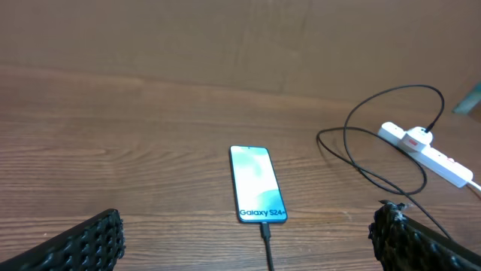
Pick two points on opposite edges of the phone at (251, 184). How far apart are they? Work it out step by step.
True span ~ 7.5 cm
Edges: (234, 187), (277, 181)
Span in the image = sqrt((277 - 234)**2 + (187 - 181)**2) = 43 px
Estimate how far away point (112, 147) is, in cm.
40.6
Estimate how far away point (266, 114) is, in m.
0.586
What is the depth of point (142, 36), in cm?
54.1
